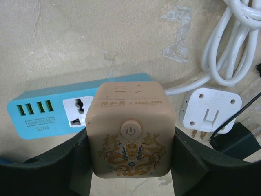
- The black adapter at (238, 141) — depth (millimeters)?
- The distance between the lens and the black adapter at (238, 141) is 211 mm.
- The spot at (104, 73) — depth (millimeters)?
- The distance between the lens and the spot at (104, 73) is 208 mm.
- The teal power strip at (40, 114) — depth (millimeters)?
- The distance between the lens and the teal power strip at (40, 114) is 191 mm.
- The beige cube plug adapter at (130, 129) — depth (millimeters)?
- The distance between the lens and the beige cube plug adapter at (130, 129) is 108 mm.
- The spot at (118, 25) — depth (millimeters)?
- The distance between the lens and the spot at (118, 25) is 190 mm.
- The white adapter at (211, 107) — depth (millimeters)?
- The distance between the lens and the white adapter at (211, 107) is 207 mm.
